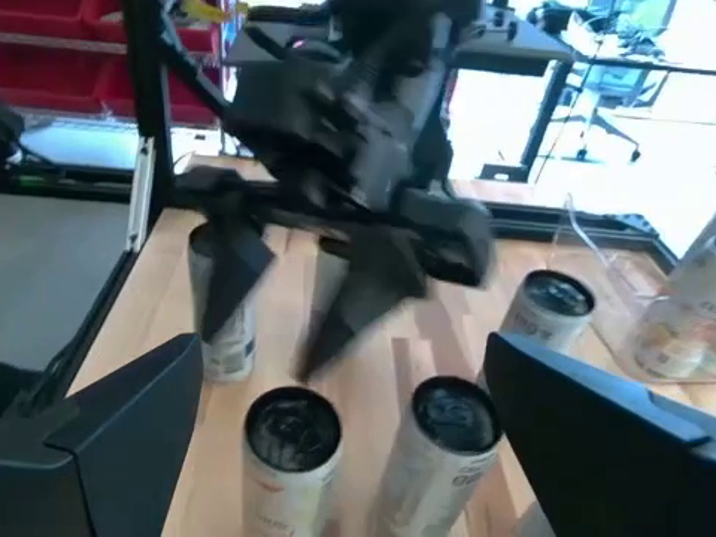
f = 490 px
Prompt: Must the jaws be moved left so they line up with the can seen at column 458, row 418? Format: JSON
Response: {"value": false}

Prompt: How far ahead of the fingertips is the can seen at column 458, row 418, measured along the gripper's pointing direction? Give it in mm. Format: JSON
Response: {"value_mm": 136}

